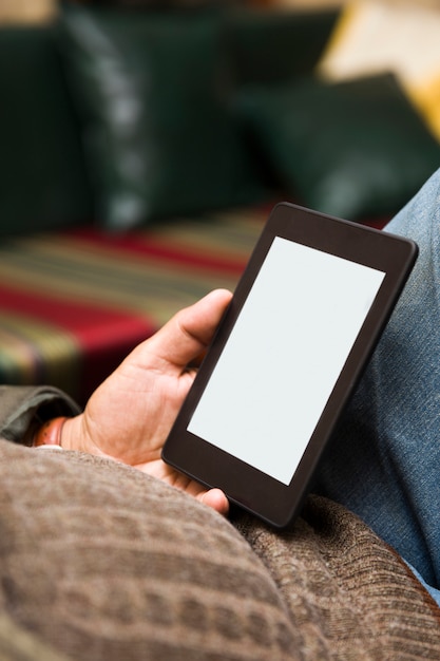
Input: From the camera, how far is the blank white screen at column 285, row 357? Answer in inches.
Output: Its depth is about 27.9 inches.
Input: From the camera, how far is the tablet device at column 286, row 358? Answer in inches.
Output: Its depth is about 27.9 inches.
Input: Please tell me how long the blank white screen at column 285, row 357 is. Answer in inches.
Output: Roughly 4.9 inches.
